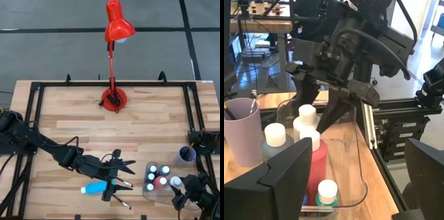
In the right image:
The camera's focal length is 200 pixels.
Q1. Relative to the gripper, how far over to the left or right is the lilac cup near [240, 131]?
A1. About 19 centimetres left, I think.

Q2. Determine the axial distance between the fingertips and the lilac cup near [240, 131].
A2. Roughly 23 centimetres.

